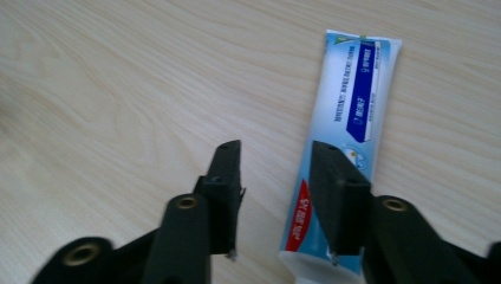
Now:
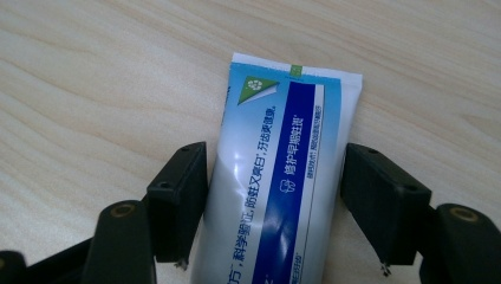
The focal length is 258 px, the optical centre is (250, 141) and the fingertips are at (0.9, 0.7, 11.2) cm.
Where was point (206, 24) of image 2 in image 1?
[310, 18]
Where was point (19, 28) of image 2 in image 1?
[208, 17]
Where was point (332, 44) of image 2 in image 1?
[382, 28]
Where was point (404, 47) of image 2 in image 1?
[426, 31]
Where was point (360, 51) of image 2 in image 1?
[399, 33]
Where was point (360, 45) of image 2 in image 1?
[399, 29]
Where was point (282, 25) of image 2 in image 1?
[353, 20]
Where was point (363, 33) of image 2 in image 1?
[401, 24]
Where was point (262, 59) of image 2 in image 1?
[343, 33]
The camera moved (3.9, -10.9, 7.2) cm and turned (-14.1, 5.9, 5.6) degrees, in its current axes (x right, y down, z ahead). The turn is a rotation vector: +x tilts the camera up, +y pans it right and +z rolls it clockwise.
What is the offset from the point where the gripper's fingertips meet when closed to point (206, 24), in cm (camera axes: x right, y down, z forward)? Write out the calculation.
Same point in image 1: (310, 18)
Lens distortion: small
Without the rotation = (310, 18) rotated by (14.1, -5.9, -5.6) degrees = (273, -74)
Disparity in y = -74 - 24 = -98 px
Pixels from centre = -74 - 141 = -215 px
Depth = (focal length · move down - pixels from centre · move ahead) / disparity = (258 · (-10.9) - (-215) · 7.2) / (-98) = (-2812.2 - (-1548)) / (-98) = -1264.2 / (-98) = 12.9 cm
Right of the camera = (x - centre x) · depth / focal length = (206 - 250) · 12.9 / 258 = -2.2 cm
Down from the camera = (y - centre y) · depth / focal length = (24 - 141) · 12.9 / 258 = -5.8 cm
Offset = (right, down, depth) - fingertips = (-2.2, -5.8, 12.9) - (0.9, 0.7, 11.2) = (-3.1, -6.5, 1.7) cm
Is that point where the fingertips would close? no
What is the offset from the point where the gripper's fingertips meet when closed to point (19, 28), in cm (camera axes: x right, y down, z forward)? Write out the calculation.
Same point in image 1: (208, 17)
Lens distortion: small
Without the rotation = (208, 17) rotated by (14.1, -5.9, -5.6) degrees = (152, -71)
Disparity in x = 152 - 19 = 133 px
Pixels from centre = 152 - 250 = -98 px
Depth = (focal length · move right - pixels from centre · move ahead) / disparity = (258 · 3.9 - (-98) · 7.2) / 133 = (1006.2 - (-705.6)) / 133 = 1711.8 / 133 = 12.9 cm
Right of the camera = (x - centre x) · depth / focal length = (19 - 250) · 12.9 / 258 = -11.6 cm
Down from the camera = (y - centre y) · depth / focal length = (28 - 141) · 12.9 / 258 = -5.7 cm
Offset = (right, down, depth) - fingertips = (-11.6, -5.7, 12.9) - (0.9, 0.7, 11.2) = (-12.5, -6.4, 1.7) cm
Is that point where the fingertips would close? no
